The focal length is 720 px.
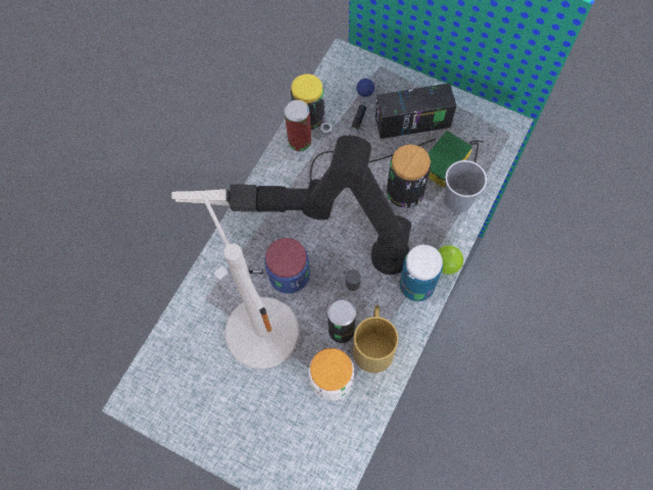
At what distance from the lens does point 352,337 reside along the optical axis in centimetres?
145.0

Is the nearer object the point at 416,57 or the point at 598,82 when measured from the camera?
the point at 416,57

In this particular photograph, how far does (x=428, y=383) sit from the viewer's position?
2.299 m

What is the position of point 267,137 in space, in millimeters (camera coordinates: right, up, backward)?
(-217, 398, -2655)

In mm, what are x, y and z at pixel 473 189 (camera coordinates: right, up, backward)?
(317, 119, -1542)

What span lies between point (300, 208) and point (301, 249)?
115 mm

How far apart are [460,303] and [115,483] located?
1233 millimetres

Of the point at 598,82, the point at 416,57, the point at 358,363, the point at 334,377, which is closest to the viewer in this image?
the point at 334,377

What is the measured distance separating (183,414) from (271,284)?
0.312 m

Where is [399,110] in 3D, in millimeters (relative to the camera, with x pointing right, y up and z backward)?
(158, 290, -1552)

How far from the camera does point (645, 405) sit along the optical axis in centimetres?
226.0

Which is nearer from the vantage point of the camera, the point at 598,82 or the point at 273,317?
the point at 273,317

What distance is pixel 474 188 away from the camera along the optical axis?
1536 millimetres

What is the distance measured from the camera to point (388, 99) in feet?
5.129

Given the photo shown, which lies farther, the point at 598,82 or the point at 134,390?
the point at 598,82

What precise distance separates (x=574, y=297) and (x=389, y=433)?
0.773 meters

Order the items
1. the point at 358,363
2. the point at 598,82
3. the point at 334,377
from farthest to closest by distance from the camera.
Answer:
the point at 598,82 → the point at 358,363 → the point at 334,377

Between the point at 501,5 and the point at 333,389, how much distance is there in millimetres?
874

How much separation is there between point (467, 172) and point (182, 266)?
1257 millimetres

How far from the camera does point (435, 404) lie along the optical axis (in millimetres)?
2272

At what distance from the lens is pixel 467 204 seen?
151.0cm

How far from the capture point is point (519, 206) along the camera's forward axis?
2.530 metres

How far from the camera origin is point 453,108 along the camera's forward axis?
156.5 centimetres
